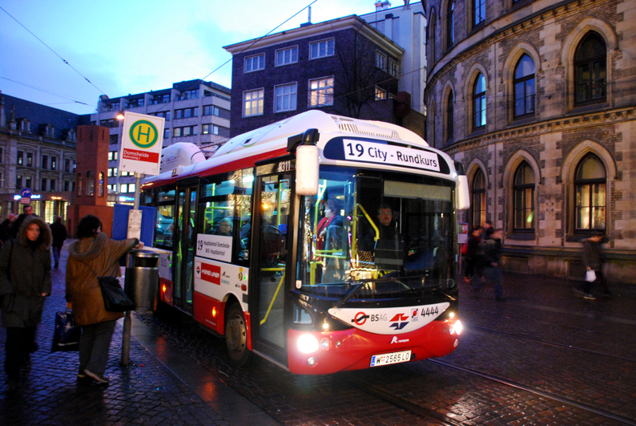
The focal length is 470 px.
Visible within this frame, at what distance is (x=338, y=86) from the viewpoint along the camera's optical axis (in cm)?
3148

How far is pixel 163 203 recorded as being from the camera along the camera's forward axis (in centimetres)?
916

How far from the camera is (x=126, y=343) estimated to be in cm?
580

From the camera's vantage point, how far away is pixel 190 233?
7711 millimetres

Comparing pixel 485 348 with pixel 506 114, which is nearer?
pixel 485 348

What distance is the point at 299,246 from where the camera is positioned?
4812 mm

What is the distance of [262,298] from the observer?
5457mm

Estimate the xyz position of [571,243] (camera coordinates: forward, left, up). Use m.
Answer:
(16.52, -8.90, -1.07)

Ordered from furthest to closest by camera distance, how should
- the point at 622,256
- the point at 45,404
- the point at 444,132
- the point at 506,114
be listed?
1. the point at 444,132
2. the point at 506,114
3. the point at 622,256
4. the point at 45,404

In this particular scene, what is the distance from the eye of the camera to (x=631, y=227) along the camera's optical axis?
49.1 ft

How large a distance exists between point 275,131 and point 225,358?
10.2 ft

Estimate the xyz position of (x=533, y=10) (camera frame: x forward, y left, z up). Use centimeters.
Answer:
(1791, -822, 768)

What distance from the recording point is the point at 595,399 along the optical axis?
16.5 feet

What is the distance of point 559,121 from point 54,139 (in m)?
81.2

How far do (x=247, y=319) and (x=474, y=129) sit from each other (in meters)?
18.1

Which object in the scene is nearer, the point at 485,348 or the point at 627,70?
the point at 485,348

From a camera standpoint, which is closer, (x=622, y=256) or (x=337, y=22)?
(x=622, y=256)

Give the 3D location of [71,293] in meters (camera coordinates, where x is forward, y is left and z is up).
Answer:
(5.01, 2.62, -0.85)

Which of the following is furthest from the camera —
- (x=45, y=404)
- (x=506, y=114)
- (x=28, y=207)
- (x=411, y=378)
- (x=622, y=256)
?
(x=506, y=114)

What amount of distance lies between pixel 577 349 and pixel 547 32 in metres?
14.3

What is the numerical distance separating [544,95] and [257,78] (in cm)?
2257

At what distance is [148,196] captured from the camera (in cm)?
1016

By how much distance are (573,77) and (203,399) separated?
1729 centimetres
